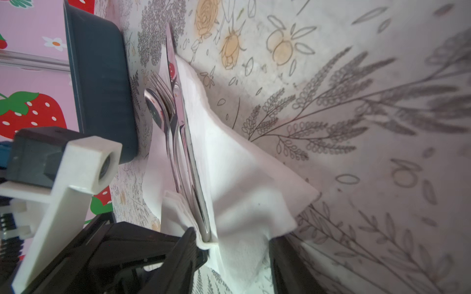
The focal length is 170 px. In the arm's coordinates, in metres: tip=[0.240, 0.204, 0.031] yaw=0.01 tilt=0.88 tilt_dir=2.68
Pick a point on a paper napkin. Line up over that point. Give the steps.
Paper napkin: pixel (242, 178)
Spot straight below the gripper: (248, 226)
Error right in the image ≈ -0.004 m
Error up in the image ≈ 0.029 m
Image right, in the arm's axes = (cos(yaw), sin(yaw)) = (cos(0.01), sin(0.01)) = (1.000, 0.010)
Image up, in the arm's axes = (-sin(yaw), cos(yaw)) = (-0.010, 1.000)
Move = error right × image right + error up × image up = -0.004 × (1.000, 0.010) + 0.029 × (-0.010, 1.000) = (-0.004, 0.029) m
Goal = tip + move = (0.240, 0.204) + (-0.004, 0.029) = (0.236, 0.233) m
Distance to move = √((-0.004)² + 0.029²) = 0.029 m
Lined up before moving (within 0.02 m)? 0.029 ≥ 0.02, so no
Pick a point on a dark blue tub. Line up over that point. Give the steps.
Dark blue tub: pixel (102, 84)
Spot straight below the gripper: (248, 226)
Error right in the image ≈ -0.236 m
Error up in the image ≈ 0.113 m
Image right, in the arm's axes = (cos(yaw), sin(yaw)) = (cos(0.01), sin(0.01)) = (1.000, 0.010)
Image up, in the arm's axes = (-sin(yaw), cos(yaw)) = (-0.010, 1.000)
Move = error right × image right + error up × image up = -0.236 × (1.000, 0.010) + 0.113 × (-0.010, 1.000) = (-0.237, 0.111) m
Goal = tip + move = (0.240, 0.204) + (-0.237, 0.111) = (0.003, 0.315) m
Distance to move = √((-0.237)² + 0.111²) = 0.262 m
Lined up before moving (within 0.02 m)? 0.262 ≥ 0.02, so no
